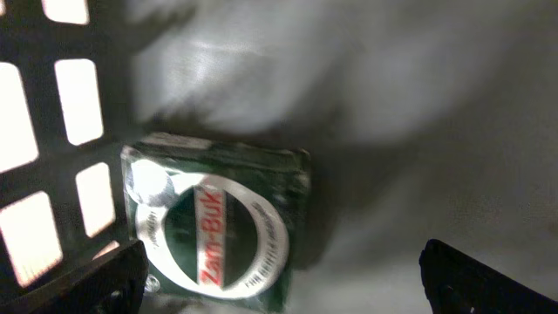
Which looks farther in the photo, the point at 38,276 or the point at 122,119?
the point at 122,119

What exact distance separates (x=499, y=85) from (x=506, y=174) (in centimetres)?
3.5

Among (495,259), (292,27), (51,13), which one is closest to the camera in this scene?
(51,13)

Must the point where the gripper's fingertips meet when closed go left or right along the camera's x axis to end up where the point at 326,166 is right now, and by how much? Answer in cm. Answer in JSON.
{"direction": "right", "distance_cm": 1.9}

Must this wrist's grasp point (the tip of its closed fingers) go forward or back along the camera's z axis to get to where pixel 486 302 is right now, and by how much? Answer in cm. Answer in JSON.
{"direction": "back", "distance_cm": 3.2}

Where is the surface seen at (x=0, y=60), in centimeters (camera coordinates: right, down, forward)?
(-6.7, -2.3, 6.7)

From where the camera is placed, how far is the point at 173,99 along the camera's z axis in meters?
0.111

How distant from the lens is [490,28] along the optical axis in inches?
3.65

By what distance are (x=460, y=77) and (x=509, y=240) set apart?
0.074 m

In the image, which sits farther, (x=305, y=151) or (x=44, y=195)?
(x=305, y=151)

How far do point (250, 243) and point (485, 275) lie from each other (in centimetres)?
7.1

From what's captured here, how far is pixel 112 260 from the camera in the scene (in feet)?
0.259

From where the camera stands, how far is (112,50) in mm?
97

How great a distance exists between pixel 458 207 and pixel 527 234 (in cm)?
3.2

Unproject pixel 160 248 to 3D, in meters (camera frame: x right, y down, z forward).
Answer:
(-0.046, 0.035, 0.108)

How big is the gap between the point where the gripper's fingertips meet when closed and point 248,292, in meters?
0.028

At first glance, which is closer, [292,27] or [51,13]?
[51,13]

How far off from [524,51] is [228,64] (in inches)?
4.00

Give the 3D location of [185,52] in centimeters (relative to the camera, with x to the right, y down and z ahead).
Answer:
(-3.6, -3.9, 10.5)

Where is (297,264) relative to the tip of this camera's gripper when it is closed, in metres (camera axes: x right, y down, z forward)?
(0.009, 0.017, 0.038)

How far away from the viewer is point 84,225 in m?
0.098

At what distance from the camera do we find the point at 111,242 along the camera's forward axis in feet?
0.365

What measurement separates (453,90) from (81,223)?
5.46 inches

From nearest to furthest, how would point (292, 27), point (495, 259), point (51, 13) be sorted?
point (51, 13) → point (292, 27) → point (495, 259)

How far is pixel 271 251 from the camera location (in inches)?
4.09

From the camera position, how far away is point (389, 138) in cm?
10.8

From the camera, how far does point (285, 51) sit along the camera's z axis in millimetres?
101
